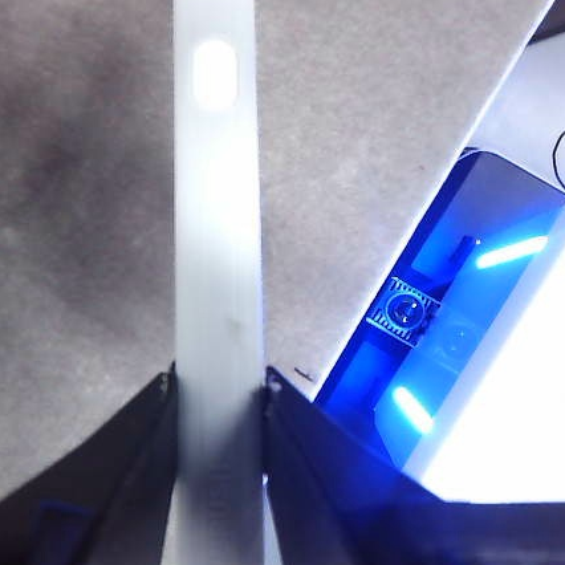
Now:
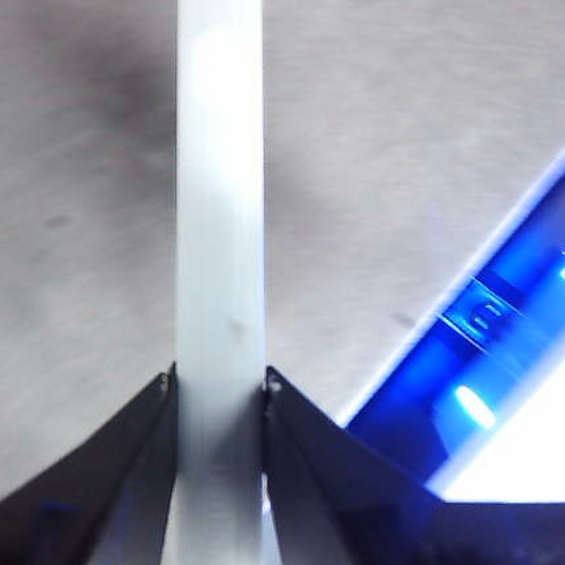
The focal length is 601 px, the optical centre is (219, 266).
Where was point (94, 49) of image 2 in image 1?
out of view
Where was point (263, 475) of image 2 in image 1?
moved
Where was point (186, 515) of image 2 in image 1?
moved
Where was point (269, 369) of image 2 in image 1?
on the gripper
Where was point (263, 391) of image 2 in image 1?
on the gripper
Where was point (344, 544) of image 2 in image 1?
on the gripper
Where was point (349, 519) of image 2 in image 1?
on the gripper
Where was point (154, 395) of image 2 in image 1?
on the gripper
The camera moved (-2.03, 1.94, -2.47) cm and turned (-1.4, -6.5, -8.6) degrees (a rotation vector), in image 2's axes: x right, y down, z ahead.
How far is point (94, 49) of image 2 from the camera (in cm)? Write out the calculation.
Same point in image 1: out of view, so can't triangulate
Estimated depth: about 26.9 cm
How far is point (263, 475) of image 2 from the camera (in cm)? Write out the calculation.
Same point in image 1: it moved, so can't triangulate
Estimated depth: about 12.0 cm
